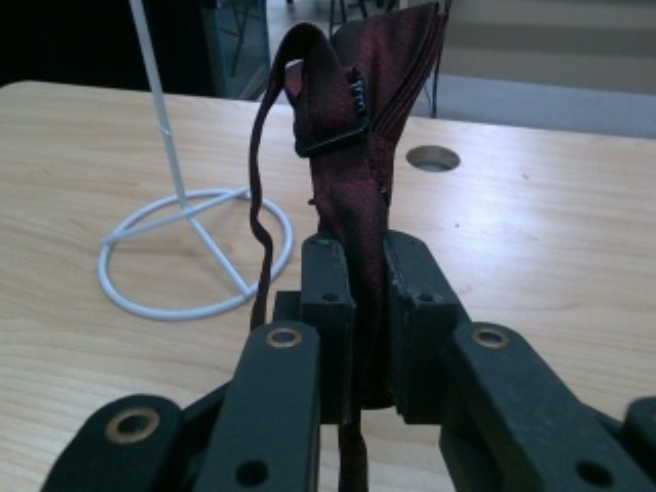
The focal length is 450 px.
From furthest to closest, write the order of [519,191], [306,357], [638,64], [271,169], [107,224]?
[638,64] → [271,169] → [519,191] → [107,224] → [306,357]

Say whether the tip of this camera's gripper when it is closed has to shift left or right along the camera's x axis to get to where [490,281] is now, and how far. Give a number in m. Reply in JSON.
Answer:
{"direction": "right", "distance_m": 0.099}

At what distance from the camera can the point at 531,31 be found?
1.336 m

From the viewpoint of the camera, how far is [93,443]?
0.052 m

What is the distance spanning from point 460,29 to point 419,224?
4.136 feet

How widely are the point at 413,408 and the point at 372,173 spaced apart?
4.8 cm

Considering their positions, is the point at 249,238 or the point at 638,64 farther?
the point at 638,64

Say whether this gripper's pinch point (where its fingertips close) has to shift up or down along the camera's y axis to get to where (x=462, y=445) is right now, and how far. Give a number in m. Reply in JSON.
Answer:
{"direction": "down", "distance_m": 0.026}

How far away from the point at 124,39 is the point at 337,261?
144.2 cm

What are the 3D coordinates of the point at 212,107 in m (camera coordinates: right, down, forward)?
(-0.132, -0.157, 0.505)

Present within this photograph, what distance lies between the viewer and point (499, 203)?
1.175ft

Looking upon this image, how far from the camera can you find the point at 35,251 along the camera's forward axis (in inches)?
12.65

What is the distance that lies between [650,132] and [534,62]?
76.2cm

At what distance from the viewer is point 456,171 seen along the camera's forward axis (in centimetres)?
39.6

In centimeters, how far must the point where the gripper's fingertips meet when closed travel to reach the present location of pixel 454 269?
20.5

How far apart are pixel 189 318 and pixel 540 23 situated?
57.20 inches

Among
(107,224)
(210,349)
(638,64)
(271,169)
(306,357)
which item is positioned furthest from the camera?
(638,64)

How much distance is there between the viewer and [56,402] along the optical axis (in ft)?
0.750

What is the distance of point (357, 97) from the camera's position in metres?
0.095

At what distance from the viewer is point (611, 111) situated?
1.916 m

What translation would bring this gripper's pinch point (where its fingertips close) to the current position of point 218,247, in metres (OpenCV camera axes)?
(-0.081, -0.006, 0.183)

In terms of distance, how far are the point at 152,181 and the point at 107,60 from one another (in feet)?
3.476

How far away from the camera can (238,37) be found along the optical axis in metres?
2.163

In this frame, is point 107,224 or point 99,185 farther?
point 99,185

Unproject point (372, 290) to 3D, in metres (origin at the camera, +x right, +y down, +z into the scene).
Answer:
(0.009, 0.009, 0.093)

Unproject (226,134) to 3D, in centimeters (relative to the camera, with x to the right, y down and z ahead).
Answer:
(-10.4, -11.4, 45.6)
